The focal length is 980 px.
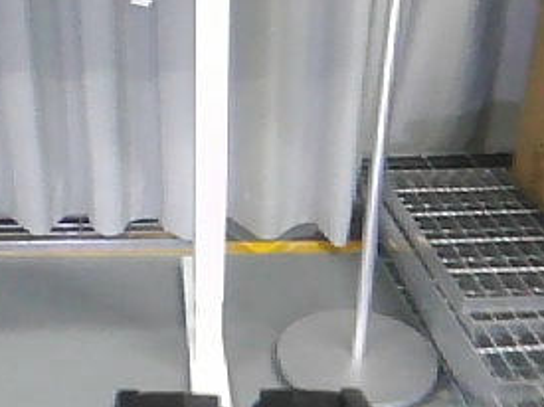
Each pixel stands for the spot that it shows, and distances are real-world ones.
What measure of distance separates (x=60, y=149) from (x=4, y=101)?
15.4 cm

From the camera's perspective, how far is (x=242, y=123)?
196.5cm

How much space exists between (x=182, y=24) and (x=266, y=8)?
0.16 m

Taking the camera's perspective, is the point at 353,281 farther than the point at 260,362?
Yes

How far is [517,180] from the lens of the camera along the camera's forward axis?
1903mm

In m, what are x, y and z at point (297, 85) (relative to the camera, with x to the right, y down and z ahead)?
(0.049, -0.232, 1.925)

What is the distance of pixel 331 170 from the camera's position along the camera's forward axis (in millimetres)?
1991

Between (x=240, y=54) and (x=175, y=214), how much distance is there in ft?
1.20

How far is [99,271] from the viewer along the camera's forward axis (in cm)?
192.9

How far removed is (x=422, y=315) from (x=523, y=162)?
37.9 cm

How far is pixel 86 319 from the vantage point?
1.78 metres

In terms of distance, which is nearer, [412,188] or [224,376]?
[224,376]

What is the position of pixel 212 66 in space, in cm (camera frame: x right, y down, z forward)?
(-8.5, -19.5, 138.3)

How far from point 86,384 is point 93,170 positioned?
0.51m

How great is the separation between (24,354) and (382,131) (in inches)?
28.40

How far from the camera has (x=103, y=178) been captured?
196.8 centimetres

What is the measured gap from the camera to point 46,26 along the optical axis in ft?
6.04

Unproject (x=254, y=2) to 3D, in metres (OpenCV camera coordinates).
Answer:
(-0.034, -0.376, 1.829)

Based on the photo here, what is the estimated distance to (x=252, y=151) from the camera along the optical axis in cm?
198.4

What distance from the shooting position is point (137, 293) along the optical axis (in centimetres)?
187.2
